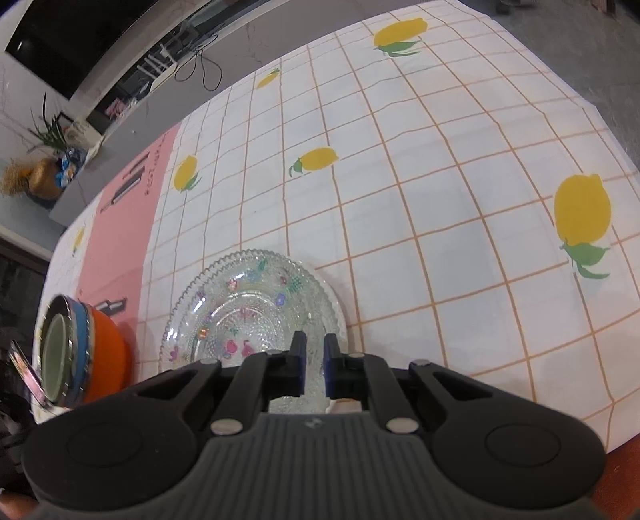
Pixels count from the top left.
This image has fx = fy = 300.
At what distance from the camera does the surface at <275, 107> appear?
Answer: Maybe 33.8 centimeters.
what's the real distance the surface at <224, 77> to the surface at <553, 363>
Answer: They're about 158.9 centimeters apart.
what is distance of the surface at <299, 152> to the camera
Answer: Its depth is about 28.2 centimeters.
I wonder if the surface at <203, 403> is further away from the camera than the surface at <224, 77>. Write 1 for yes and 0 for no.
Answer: 0
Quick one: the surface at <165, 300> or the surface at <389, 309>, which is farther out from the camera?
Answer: Probably the surface at <165, 300>.
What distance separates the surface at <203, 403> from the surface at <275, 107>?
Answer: Around 36.0 centimeters.
